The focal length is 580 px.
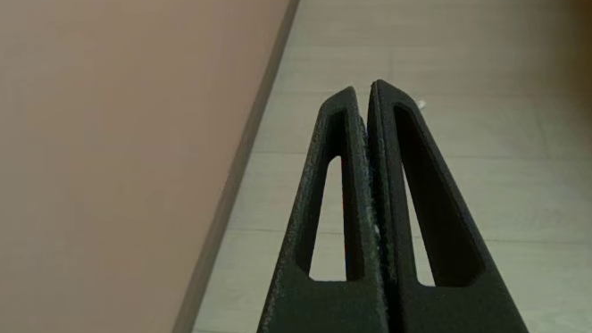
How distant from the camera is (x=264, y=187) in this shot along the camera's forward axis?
1.069 meters

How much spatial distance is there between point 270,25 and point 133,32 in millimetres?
658

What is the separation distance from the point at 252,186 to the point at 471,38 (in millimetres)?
677

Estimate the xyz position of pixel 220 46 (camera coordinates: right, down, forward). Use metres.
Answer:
(-0.126, -0.202, 0.979)

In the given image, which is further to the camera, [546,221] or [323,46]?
[323,46]

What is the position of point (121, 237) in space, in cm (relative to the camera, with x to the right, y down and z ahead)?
(-19.4, 7.8, 66.4)

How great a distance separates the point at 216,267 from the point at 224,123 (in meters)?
0.245

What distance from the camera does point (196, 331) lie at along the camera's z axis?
34.02 inches

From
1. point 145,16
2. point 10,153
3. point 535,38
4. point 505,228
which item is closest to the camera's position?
point 10,153

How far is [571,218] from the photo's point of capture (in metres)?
0.939

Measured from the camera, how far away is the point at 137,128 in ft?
2.252

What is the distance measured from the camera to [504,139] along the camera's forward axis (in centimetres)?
109.5

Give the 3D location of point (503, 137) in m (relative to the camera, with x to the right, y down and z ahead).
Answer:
(0.395, -0.055, 1.100)

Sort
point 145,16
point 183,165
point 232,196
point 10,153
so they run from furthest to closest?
point 232,196, point 183,165, point 145,16, point 10,153

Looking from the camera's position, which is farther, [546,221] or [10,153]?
[546,221]

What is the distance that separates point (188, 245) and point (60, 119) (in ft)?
1.211

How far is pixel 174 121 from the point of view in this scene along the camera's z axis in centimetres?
79.4

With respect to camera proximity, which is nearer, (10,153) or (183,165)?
(10,153)

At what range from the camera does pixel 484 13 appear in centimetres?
145.7

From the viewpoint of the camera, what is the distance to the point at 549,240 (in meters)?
0.914

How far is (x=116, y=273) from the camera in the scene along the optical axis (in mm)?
654

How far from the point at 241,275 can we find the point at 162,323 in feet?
0.583

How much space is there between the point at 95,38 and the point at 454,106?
79.8 cm
